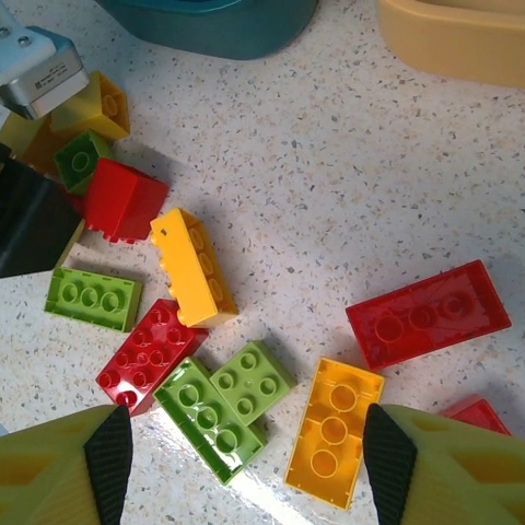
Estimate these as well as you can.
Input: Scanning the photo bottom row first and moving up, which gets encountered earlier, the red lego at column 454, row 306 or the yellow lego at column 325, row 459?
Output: the yellow lego
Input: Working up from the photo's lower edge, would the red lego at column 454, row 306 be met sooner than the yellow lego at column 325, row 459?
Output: no
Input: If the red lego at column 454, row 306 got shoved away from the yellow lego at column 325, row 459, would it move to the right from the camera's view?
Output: yes
